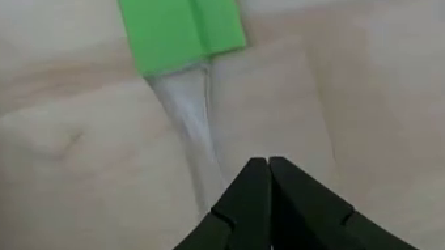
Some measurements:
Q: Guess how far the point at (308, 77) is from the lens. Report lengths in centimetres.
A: 12.5 cm
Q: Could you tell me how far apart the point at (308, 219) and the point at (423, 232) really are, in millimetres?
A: 71 mm
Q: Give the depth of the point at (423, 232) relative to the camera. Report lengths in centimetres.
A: 12.5 cm
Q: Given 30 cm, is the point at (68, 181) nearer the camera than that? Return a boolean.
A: true
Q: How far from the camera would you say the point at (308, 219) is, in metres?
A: 0.072 m
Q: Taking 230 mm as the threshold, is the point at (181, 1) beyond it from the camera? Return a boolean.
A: false
